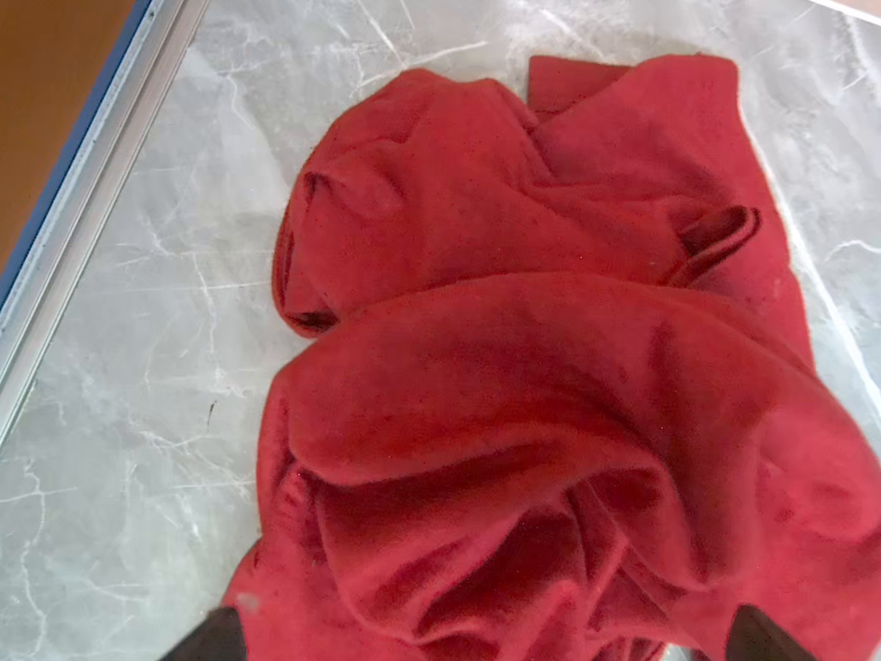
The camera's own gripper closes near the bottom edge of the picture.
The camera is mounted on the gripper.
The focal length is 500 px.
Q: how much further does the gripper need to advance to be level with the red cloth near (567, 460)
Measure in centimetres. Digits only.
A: 3.8
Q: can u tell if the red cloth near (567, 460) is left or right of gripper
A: right
